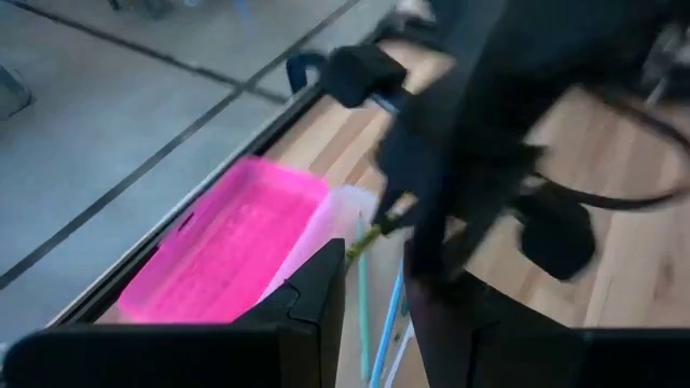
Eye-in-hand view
Distance from the fingertips to the teal pencil: twenty-three centimetres.
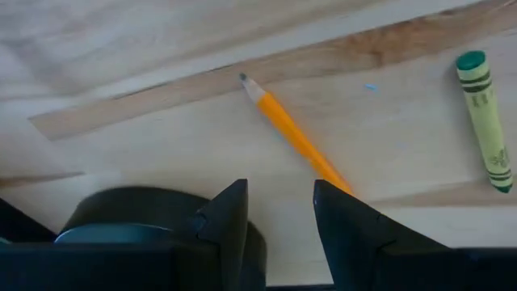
Distance from the fingertips to the orange pencil: four centimetres.
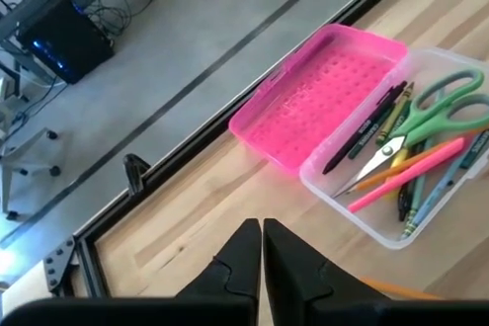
Distance from the fingertips to the pen located at (394, 92): thirty-four centimetres.
